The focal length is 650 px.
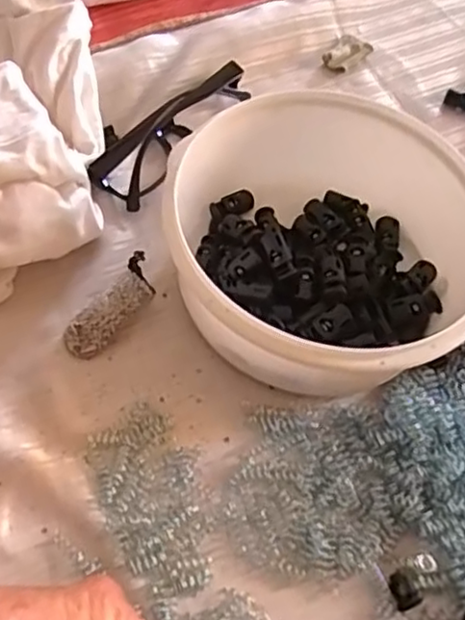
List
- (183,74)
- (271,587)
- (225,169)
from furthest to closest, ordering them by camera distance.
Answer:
(183,74), (225,169), (271,587)

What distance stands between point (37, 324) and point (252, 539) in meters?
0.153

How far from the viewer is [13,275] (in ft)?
1.171

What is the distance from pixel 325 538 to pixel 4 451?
0.155 meters

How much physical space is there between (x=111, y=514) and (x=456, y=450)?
0.163 metres

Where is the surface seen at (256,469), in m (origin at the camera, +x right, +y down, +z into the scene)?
(0.010, 0.074, 0.332)

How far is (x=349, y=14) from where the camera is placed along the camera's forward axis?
0.495 metres

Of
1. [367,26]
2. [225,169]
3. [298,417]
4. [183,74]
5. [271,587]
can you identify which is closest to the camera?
[271,587]

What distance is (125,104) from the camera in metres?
0.426

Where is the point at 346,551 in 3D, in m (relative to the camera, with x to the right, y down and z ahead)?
(0.048, 0.103, 0.319)

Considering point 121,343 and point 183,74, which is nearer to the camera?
point 121,343

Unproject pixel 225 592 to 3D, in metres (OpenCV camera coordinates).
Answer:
(-0.005, 0.121, 0.312)

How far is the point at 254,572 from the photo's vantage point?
1.038 ft

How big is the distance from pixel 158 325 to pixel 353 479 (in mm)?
123

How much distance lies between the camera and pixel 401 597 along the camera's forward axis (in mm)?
318

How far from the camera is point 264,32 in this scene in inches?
18.06

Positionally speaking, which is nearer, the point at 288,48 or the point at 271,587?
the point at 271,587

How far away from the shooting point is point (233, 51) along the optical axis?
0.451m

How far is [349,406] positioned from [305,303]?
2.18 inches

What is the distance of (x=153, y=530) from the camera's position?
313mm

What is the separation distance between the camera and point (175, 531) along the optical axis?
31.5 centimetres

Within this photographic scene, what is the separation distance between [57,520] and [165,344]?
0.103 meters

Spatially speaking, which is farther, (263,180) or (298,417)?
(263,180)
